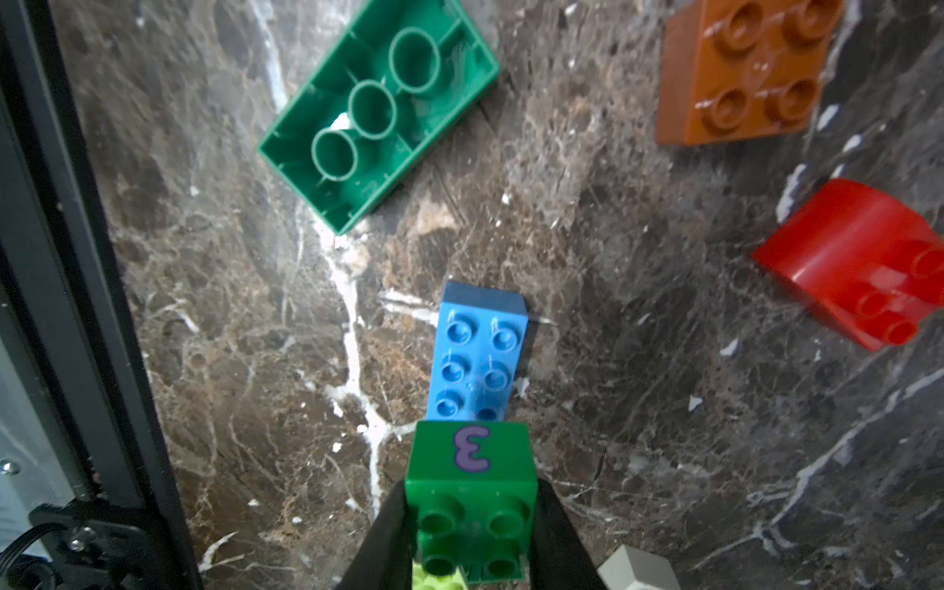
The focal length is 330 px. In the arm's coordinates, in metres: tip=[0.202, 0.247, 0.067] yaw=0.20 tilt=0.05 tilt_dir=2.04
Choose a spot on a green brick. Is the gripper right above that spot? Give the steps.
Green brick: pixel (470, 488)
Where the gripper would land: (469, 492)
Error right in the picture ≈ -0.001 m
Error up in the picture ≈ 0.017 m
Picture right, in the arm's axes = (cos(yaw), sin(yaw)) = (cos(0.20), sin(0.20)) = (0.980, 0.199)
Picture up, in the arm's axes = (-sin(yaw), cos(yaw)) = (-0.199, 0.980)
Move = error right * picture right + error up * picture up = -0.001 * (0.980, 0.199) + 0.017 * (-0.199, 0.980) = (-0.004, 0.016) m
Goal = tip + move = (0.202, 0.247) + (-0.004, 0.016) = (0.198, 0.263) m
Distance to move = sqrt((-0.004)^2 + 0.016^2) = 0.016 m
Lined up (within 0.02 m)? 0.016 < 0.02, so yes
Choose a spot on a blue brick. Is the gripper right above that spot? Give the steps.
Blue brick: pixel (483, 316)
Where the gripper would land: (469, 492)
Error right in the picture ≈ 0.004 m
Error up in the picture ≈ 0.034 m
Picture right, in the arm's axes = (cos(yaw), sin(yaw)) = (cos(0.20), sin(0.20)) = (0.980, 0.199)
Picture up, in the arm's axes = (-sin(yaw), cos(yaw)) = (-0.199, 0.980)
Move = error right * picture right + error up * picture up = 0.004 * (0.980, 0.199) + 0.034 * (-0.199, 0.980) = (-0.003, 0.034) m
Goal = tip + move = (0.202, 0.247) + (-0.003, 0.034) = (0.199, 0.281) m
Distance to move = sqrt((-0.003)^2 + 0.034^2) = 0.034 m
Lined up (within 0.02 m)? 0.034 >= 0.02, so no
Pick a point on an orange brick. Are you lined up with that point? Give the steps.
Orange brick: pixel (742, 50)
Where the gripper would land: (469, 492)
Error right in the picture ≈ 0.069 m
Error up in the picture ≈ 0.107 m
Picture right, in the arm's axes = (cos(yaw), sin(yaw)) = (cos(0.20), sin(0.20)) = (0.980, 0.199)
Picture up, in the arm's axes = (-sin(yaw), cos(yaw)) = (-0.199, 0.980)
Move = error right * picture right + error up * picture up = 0.069 * (0.980, 0.199) + 0.107 * (-0.199, 0.980) = (0.046, 0.119) m
Goal = tip + move = (0.202, 0.247) + (0.046, 0.119) = (0.248, 0.366) m
Distance to move = sqrt(0.046^2 + 0.119^2) = 0.128 m
Lined up (within 0.02 m)? 0.128 >= 0.02, so no
